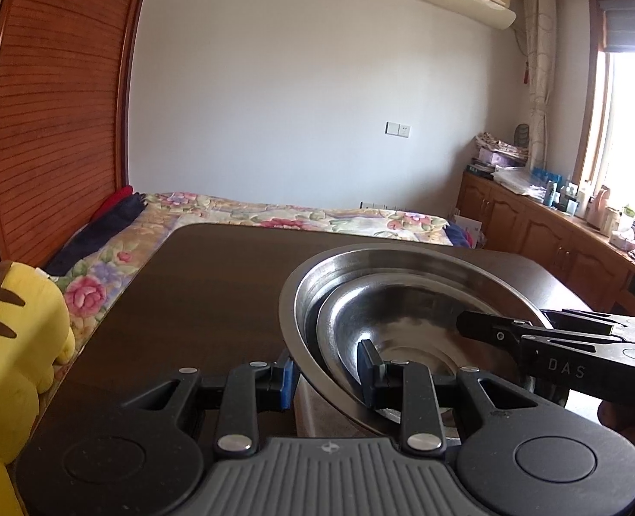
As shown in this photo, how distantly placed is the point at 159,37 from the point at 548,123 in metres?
2.655

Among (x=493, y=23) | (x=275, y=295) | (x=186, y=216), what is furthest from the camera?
(x=493, y=23)

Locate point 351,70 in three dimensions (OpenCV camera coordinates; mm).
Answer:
(204, -1220, 1833)

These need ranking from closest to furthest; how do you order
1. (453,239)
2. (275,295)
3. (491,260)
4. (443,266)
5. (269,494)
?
(269,494) → (443,266) → (275,295) → (491,260) → (453,239)

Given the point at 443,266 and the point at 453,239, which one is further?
the point at 453,239

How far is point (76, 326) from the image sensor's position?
0.536 m

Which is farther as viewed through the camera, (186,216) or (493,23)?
(493,23)

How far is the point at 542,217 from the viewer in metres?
1.380

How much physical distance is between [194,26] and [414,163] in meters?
1.797

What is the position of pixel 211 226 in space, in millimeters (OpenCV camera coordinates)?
(-172, -51, 502)

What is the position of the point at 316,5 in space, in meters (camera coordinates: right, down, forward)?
(-0.034, -1.642, 1.619)

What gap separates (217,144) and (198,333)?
1.961 metres

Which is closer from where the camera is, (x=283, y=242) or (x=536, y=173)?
(x=283, y=242)

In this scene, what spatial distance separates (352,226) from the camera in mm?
1347

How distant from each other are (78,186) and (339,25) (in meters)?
1.786

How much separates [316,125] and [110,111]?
1.340 metres

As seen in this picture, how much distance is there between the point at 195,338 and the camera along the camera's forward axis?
0.868ft

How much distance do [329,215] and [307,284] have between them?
4.136 ft

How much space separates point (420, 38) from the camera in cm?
174.2

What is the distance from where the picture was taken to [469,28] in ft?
5.540

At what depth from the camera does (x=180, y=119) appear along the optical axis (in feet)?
6.111

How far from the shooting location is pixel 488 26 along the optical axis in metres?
1.668

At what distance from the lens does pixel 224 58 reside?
5.655ft
